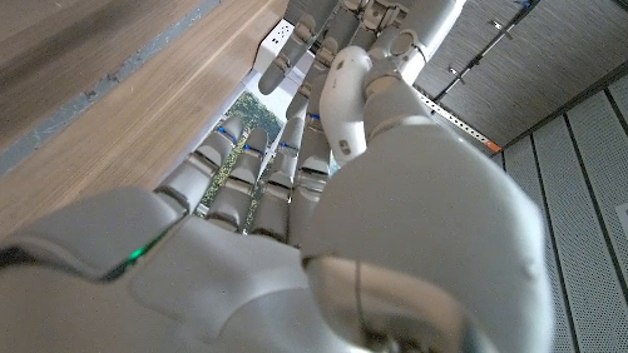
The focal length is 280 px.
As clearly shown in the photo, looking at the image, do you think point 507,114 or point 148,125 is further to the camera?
point 507,114

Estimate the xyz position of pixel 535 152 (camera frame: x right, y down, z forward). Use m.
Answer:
(1.347, -0.140, 1.832)

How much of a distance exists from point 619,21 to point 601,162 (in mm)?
631

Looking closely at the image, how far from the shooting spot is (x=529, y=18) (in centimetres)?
154.5

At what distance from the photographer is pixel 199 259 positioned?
0.06 metres

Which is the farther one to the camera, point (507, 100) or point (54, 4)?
point (507, 100)

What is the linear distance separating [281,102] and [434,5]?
0.62 metres

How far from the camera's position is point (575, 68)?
1.64 m

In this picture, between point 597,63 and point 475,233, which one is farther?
point 597,63

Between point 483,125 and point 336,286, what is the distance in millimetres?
2285

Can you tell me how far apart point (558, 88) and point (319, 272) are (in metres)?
2.23

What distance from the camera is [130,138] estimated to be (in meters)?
0.31

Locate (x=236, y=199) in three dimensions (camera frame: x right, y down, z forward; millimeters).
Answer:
(-35, 9, 121)

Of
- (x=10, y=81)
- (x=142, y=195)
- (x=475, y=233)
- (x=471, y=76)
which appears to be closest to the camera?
(x=475, y=233)

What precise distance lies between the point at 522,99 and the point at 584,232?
79.6 cm

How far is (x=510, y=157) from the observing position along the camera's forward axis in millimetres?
1977

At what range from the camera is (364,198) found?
0.06 meters

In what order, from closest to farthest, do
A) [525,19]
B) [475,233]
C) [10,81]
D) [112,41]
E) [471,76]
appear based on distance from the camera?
[475,233], [10,81], [112,41], [525,19], [471,76]

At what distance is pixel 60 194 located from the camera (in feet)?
0.80

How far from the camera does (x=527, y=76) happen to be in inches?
68.27

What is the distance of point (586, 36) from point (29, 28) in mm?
2161

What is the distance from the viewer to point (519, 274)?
50 mm

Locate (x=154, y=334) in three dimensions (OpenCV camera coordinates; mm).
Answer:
(-30, 28, 51)
